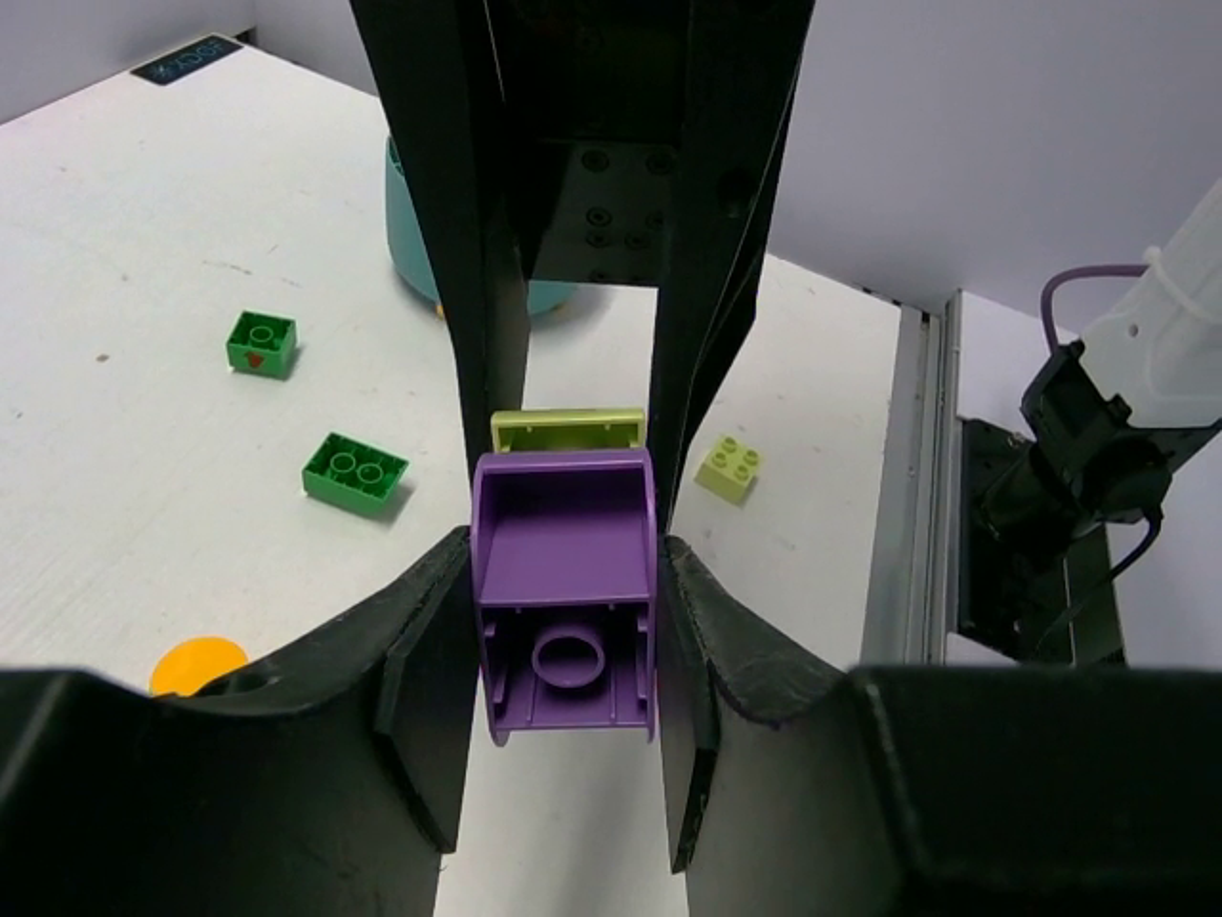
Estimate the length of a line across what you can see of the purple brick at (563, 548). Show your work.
Physical size ≈ 5.5 cm
Endpoints: (560, 453), (571, 726)
Size in the image = √((571 - 560)² + (726 - 453)²) = 273 px
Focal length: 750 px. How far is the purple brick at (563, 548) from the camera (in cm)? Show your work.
Depth = focal length · physical size / size in the image = 750 · 5.5 / 273 = 15.1 cm
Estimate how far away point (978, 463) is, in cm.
55.0
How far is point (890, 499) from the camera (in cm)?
51.9
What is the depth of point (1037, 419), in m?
0.444
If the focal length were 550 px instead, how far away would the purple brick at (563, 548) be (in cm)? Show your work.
Depth = focal length · physical size / size in the image = 550 · 5.5 / 273 = 11.1 cm
